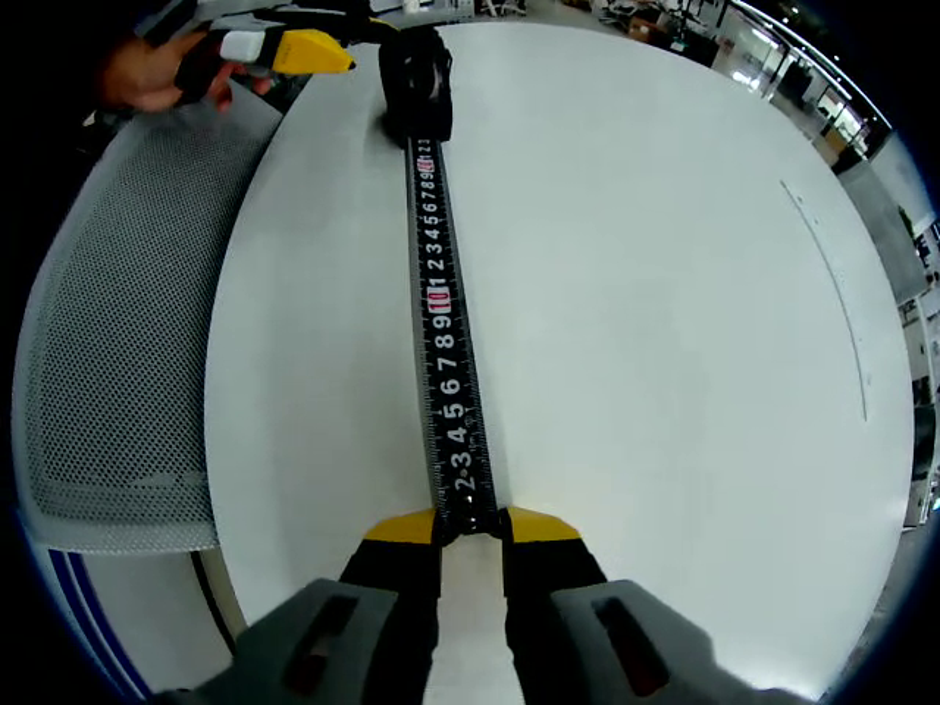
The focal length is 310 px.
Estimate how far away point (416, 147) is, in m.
0.167
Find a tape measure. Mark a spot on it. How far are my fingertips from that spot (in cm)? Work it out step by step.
Where the fingertips would meet: pixel (484, 505), depth ~ 12.5 cm
Tape measure: pixel (456, 432), depth ~ 11.8 cm
Forward = object depth - fingertip depth = 11.8 - 12.5 = -0.7 cm
Right of the fingertips ~ -1.1 cm
Down from the fingertips ~ -3.5 cm
Straight-line distance = sqrt(forward**2 + right**2 + down**2) = sqrt((-0.7)**2 + (-1.1)**2 + (-3.5)**2) = 3.7 cm
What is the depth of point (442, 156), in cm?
16.8
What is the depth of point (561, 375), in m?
0.140
